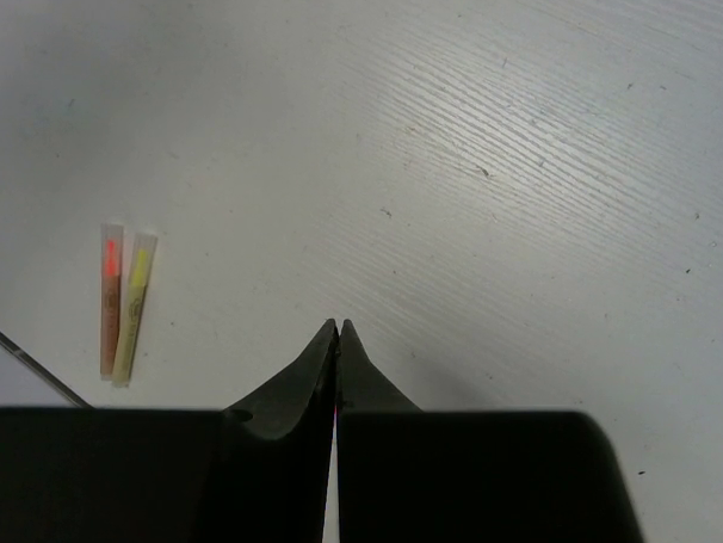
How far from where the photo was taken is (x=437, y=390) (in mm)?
284

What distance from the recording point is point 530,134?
261mm

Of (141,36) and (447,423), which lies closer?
(447,423)

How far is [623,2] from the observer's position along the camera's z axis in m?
0.24

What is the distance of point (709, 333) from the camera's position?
0.790 feet

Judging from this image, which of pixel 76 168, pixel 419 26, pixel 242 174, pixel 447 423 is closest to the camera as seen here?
pixel 447 423

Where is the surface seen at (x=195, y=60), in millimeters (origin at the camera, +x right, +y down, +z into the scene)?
(-115, -146, 322)

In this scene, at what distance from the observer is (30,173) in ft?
1.22

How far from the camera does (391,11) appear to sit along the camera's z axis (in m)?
0.28

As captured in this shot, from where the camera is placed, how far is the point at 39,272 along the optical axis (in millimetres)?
375

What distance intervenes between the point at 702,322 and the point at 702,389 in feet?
0.12

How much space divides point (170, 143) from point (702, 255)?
336 mm

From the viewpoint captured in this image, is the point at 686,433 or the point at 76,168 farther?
the point at 76,168

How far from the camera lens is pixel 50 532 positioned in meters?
0.03

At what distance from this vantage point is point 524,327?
10.53 inches

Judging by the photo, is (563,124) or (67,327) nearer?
(563,124)

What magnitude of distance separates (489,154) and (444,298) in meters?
0.09

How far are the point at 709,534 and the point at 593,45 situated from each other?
0.27 metres

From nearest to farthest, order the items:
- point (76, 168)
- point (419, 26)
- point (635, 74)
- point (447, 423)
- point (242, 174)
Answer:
point (447, 423)
point (635, 74)
point (419, 26)
point (242, 174)
point (76, 168)

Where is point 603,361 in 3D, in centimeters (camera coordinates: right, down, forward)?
(13.3, 4.9, 25.6)

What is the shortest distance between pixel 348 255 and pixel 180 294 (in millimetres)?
131

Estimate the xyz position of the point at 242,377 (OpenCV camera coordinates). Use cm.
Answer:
(-8.3, 7.4, 32.3)

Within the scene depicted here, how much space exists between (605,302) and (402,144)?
5.74 inches
